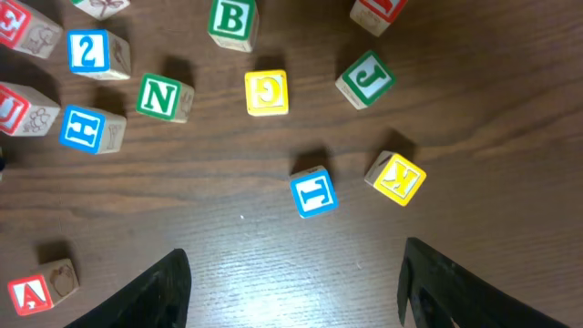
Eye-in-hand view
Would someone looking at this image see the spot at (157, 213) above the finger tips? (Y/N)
Y

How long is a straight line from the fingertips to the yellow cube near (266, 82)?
152 mm

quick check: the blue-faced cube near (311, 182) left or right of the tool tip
Right

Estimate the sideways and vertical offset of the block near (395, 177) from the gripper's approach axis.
Right: 79 mm, down: 30 mm

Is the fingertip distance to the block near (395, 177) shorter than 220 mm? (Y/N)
Y

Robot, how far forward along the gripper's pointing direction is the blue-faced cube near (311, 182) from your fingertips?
123 mm

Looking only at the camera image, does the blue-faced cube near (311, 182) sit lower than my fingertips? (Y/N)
N

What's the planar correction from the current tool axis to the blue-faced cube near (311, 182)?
Right: 16 mm, down: 34 mm

